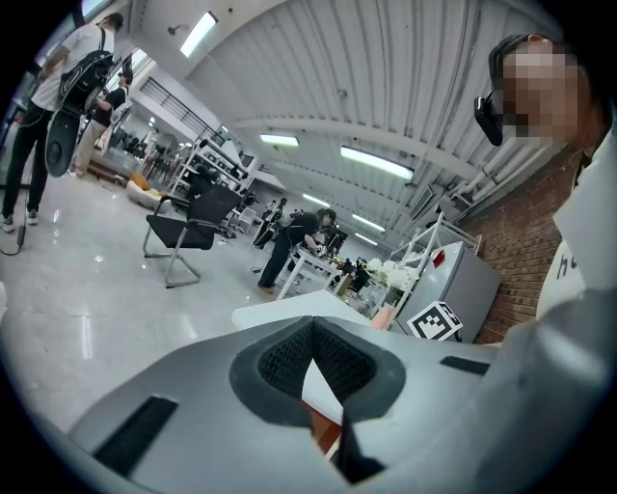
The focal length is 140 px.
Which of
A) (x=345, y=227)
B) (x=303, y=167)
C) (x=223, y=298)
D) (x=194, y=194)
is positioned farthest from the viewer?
(x=345, y=227)

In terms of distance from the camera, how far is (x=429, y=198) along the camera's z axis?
2.045 m

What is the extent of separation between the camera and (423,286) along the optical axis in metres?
1.172

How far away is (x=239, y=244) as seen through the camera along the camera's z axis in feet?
11.070

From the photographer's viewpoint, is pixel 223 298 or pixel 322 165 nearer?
pixel 223 298

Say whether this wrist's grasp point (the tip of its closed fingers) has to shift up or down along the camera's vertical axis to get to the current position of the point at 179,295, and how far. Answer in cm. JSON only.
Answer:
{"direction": "down", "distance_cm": 38.4}

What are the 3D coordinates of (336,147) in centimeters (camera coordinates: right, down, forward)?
(54.1, -204.1, 270.8)

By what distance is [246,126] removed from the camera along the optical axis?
301.7 cm

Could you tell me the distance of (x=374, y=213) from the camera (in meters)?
4.518

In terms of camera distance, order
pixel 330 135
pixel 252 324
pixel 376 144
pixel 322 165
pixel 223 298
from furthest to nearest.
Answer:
pixel 322 165 → pixel 330 135 → pixel 376 144 → pixel 223 298 → pixel 252 324

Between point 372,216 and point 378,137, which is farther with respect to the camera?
point 372,216

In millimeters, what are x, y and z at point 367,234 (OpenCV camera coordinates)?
(1969, -329, 4874)

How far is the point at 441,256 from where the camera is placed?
1.064 meters

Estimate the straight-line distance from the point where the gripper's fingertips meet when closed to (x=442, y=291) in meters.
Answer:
1.254

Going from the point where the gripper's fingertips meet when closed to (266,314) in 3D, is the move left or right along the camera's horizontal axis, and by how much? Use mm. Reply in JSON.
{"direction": "left", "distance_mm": 109}

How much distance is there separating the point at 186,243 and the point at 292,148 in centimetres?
371.7

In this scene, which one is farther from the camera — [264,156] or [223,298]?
[264,156]

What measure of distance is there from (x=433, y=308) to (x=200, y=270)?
6.569 ft

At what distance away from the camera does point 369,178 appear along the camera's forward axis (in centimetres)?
317.8

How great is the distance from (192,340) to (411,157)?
3368mm

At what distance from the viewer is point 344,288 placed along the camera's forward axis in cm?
424.7

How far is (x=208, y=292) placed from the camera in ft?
4.102

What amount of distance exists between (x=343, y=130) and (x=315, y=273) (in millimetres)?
2332

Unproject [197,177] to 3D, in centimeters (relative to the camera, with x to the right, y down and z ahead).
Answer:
(-282.4, -167.2, 288.8)

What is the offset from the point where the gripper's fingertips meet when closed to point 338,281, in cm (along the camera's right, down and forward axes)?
(93.7, 120.3, 472.2)

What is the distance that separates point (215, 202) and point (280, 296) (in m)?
1.357

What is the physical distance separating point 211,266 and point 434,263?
100.72 inches
